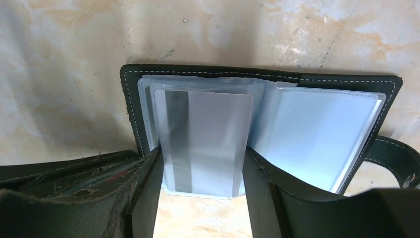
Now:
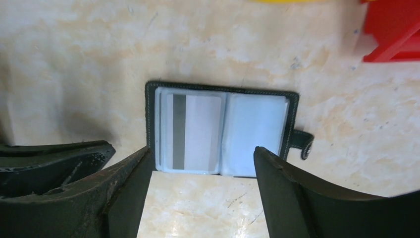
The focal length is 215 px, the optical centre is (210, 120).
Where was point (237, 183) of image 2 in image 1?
hidden
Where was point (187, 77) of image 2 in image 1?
[222, 49]
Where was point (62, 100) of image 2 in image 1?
[15, 88]
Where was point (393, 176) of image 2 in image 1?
out of view
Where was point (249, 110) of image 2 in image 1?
[330, 110]
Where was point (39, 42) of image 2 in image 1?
out of view
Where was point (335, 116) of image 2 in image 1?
out of view
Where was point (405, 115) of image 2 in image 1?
out of view
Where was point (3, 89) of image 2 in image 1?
out of view
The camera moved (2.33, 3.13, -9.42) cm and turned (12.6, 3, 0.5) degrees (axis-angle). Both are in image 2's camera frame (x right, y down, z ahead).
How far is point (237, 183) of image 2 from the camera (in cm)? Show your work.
Match in image 1: hidden, so can't triangulate
Depth by eye ~ 26.0 cm
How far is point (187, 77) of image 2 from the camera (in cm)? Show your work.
Match in image 1: (222, 49)
Lens distortion: small
With the camera's turn undone = (222, 49) rotated by (-12.6, -3, -0.5) degrees = (210, 99)
Parallax in x = 210 - 187 = 23 px
Pixels from centre = 210 - 210 = 0 px
Depth = (focal length * move right - pixels from centre * move ahead) / parallax = (215 * 2.33 - 0 * (-9.42)) / 23 = (500.95 - 0) / 23 = 500.95 / 23 = 21.8 cm
